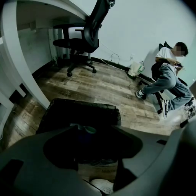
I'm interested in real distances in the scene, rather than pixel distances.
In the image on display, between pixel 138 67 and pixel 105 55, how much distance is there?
2.357 ft

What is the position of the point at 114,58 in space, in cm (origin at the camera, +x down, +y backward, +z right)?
(-87.3, -111.3, 37.7)

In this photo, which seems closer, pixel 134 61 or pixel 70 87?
pixel 70 87

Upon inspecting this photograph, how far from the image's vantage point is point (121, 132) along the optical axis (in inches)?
2.70

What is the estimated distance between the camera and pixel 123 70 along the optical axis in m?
1.283

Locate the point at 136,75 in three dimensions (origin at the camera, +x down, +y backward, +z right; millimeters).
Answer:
(-459, -1019, 794)

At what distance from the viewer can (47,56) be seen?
65.0 centimetres

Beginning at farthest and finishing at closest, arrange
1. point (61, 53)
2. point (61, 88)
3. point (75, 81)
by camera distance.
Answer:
point (61, 53)
point (75, 81)
point (61, 88)

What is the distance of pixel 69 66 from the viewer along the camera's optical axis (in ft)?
2.978

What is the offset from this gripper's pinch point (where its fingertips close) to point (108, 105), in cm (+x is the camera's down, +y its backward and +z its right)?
(-2.1, -11.7, 4.2)

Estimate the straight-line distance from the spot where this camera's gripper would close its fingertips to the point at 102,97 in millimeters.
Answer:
530

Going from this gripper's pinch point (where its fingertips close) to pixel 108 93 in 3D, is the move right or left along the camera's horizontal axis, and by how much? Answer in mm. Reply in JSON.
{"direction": "right", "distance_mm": 132}

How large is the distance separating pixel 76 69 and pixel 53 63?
535mm

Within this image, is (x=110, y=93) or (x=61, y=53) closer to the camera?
(x=110, y=93)

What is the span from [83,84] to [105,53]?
929 mm

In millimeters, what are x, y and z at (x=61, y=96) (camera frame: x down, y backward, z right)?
(-17, -526, -372)

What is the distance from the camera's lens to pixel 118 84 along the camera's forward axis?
85.8 centimetres

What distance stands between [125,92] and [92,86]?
478mm

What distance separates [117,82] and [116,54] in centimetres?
70.6

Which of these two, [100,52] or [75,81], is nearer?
[75,81]

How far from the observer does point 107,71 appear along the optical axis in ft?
3.417

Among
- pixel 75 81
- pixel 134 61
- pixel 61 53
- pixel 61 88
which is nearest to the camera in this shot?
pixel 61 88

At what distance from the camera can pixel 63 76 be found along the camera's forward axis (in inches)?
27.92

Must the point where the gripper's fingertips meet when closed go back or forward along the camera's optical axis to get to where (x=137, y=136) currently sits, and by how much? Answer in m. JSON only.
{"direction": "back", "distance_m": 0.061}

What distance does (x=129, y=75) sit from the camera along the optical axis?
1108 millimetres

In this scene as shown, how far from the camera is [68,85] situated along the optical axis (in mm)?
635

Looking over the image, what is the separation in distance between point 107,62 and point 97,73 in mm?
542
